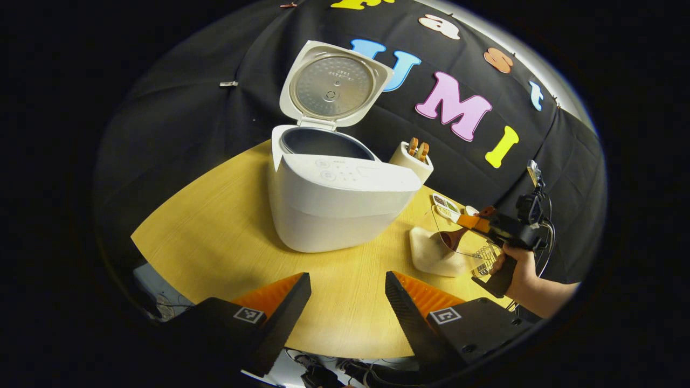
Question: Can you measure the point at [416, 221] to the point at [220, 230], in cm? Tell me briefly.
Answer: Roughly 53.3 cm in a straight line.

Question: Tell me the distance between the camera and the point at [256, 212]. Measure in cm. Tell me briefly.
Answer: Close to 32.8 cm.

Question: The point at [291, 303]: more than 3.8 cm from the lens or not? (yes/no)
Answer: yes

